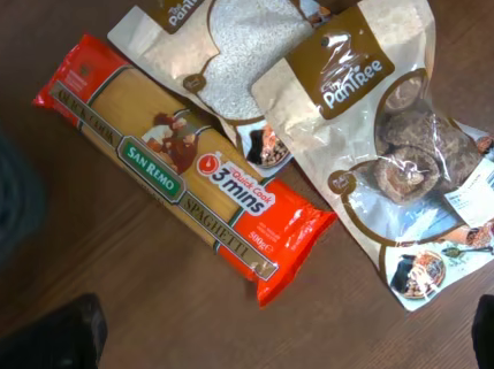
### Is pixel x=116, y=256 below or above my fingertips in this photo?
Pixel x=116, y=256 appears above the fingertips in the photo.

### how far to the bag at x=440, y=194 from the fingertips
The fingertips are 23.8 cm from the bag at x=440, y=194.

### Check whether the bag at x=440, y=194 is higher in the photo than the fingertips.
Yes.

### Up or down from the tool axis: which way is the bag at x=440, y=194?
For pointing at the bag at x=440, y=194, the required vertical shift in gripper coordinates is down.

